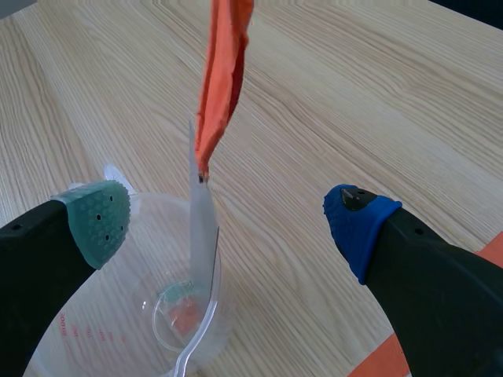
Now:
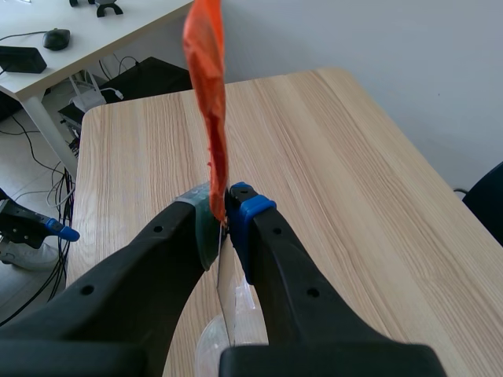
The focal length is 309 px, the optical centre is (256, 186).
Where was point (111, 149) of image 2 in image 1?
out of view
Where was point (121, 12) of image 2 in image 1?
out of view
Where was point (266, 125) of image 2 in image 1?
[136, 11]
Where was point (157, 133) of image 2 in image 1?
out of view
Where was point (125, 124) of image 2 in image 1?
out of view
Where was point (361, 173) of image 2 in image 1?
[273, 15]
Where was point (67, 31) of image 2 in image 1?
out of view
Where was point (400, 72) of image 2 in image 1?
out of view
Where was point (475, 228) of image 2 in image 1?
[438, 18]
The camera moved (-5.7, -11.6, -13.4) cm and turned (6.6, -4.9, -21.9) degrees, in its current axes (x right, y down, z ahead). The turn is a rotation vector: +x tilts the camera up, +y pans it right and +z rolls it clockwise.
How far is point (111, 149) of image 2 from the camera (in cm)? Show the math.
Same point in image 1: out of view, so can't triangulate
Depth by eye ≈ 56.5 cm
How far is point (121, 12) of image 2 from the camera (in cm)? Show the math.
Same point in image 1: out of view, so can't triangulate
Depth by eye ≈ 101.6 cm
